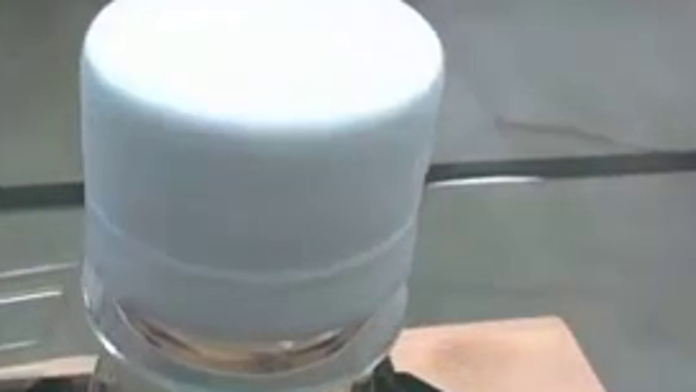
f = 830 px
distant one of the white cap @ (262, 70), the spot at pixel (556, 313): The spot at pixel (556, 313).
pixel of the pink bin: Not in the image.
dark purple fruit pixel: Not in this picture.
